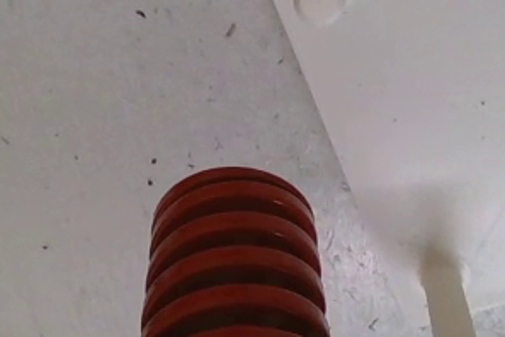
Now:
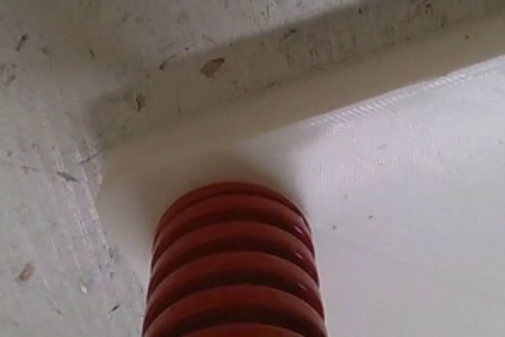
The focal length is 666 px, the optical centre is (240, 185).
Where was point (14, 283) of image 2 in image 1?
[222, 38]
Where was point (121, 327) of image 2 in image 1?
[282, 77]
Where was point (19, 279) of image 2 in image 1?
[226, 36]
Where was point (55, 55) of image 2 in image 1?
out of view
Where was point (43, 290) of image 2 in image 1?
[238, 45]
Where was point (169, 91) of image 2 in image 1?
out of view
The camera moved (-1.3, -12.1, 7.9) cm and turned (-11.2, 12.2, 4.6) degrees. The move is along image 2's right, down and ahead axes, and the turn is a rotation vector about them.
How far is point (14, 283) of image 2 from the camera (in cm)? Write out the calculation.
Same point in image 1: (222, 38)
Lens distortion: small
Corrected for the turn = (222, 38) rotated by (11.2, -12.2, -4.6) degrees = (52, -106)
Parallax in y = -106 − 283 = -389 px
Pixels from centre = -106 − 185 = -291 px
Depth = (focal length × move down − pixels from centre × move ahead) / parallax = (666 × (-12.1) − (-291) × 7.9) / (-389) = (-8058.6 − (-2298.9)) / (-389) = -5759.7 / (-389) = 14.8 cm
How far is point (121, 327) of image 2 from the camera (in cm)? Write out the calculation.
Same point in image 1: (282, 77)
Lens distortion: small
Corrected for the turn = (282, 77) rotated by (11.2, -12.2, -4.6) degrees = (123, -63)
Parallax in y = -63 − 327 = -390 px
Pixels from centre = -63 − 185 = -248 px
Depth = (focal length × move down − pixels from centre × move ahead) / parallax = (666 × (-12.1) − (-248) × 7.9) / (-390) = (-8058.6 − (-1959.2)) / (-390) = -6099.4 / (-390) = 15.6 cm
